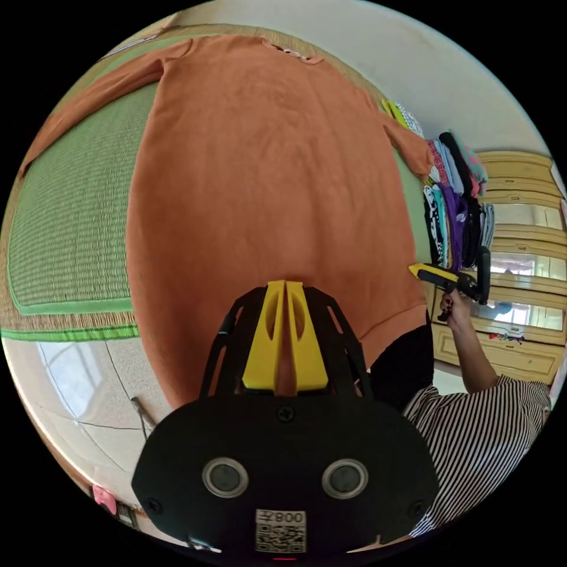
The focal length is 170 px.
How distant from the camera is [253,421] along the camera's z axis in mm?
45
